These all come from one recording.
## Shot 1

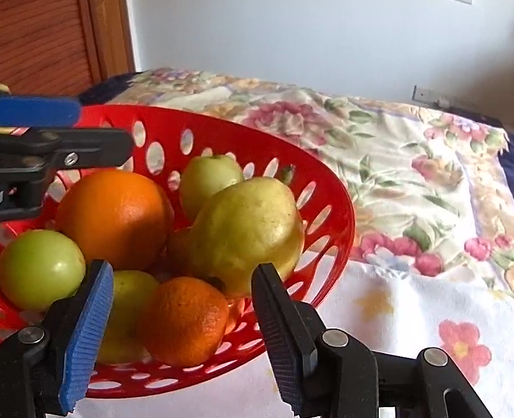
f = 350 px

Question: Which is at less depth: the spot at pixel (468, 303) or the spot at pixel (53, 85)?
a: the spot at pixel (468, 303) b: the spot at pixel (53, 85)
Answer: a

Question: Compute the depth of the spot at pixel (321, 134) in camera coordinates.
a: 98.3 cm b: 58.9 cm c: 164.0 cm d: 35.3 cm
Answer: a

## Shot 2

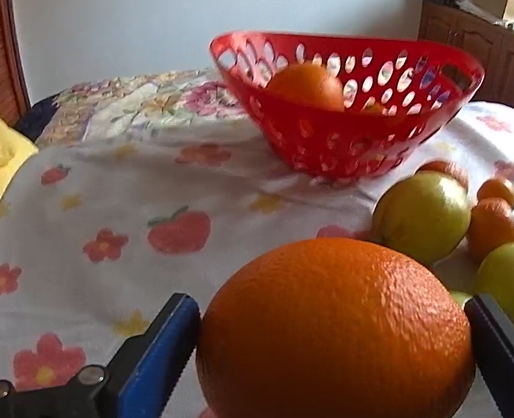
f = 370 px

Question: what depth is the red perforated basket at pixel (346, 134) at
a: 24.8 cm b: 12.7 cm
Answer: a

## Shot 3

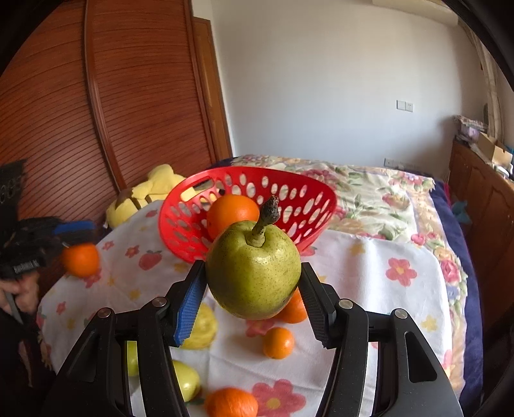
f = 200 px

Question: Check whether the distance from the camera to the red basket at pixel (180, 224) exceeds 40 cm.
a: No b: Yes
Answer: a

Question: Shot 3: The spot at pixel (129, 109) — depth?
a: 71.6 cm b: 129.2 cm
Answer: a

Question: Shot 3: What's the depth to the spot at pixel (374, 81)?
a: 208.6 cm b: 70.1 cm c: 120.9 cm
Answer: c

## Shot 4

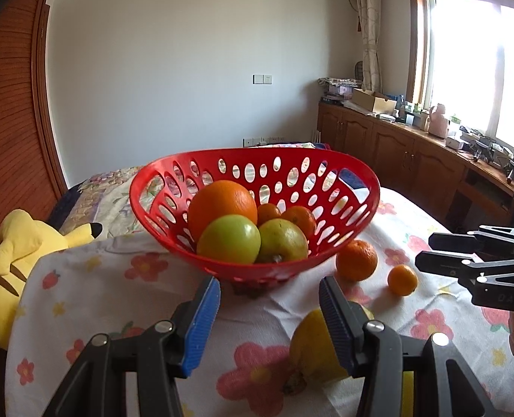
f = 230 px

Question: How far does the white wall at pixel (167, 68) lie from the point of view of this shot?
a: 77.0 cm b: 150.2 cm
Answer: b

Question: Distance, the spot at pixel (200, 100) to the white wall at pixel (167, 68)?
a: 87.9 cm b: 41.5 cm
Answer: b

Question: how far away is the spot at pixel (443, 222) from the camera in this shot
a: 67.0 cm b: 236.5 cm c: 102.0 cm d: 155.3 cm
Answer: c

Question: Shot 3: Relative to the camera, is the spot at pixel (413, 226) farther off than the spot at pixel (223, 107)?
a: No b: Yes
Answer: a

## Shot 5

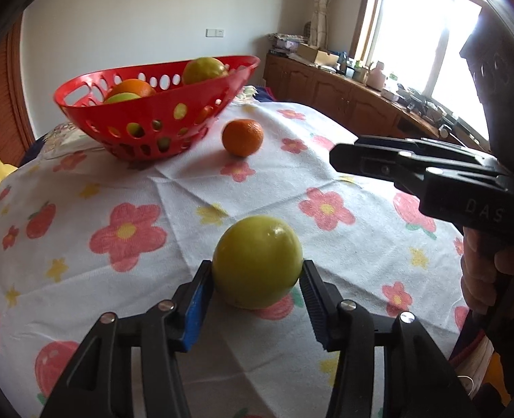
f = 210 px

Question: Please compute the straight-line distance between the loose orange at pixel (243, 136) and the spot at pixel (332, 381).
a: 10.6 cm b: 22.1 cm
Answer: b

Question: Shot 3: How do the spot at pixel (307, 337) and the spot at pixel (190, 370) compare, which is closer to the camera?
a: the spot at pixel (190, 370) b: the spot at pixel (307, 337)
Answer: a

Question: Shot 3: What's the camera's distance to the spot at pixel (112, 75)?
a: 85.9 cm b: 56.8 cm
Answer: b

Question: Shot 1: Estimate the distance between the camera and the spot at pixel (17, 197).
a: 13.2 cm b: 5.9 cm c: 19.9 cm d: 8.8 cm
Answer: d

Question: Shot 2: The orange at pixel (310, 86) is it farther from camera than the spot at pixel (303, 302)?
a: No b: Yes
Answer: b

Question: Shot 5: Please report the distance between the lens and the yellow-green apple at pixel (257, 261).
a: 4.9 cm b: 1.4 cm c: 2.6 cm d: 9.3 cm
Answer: d

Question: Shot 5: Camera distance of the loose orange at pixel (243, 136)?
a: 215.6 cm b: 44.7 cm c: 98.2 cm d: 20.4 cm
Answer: d

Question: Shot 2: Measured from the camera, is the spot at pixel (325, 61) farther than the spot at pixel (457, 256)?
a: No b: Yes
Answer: b

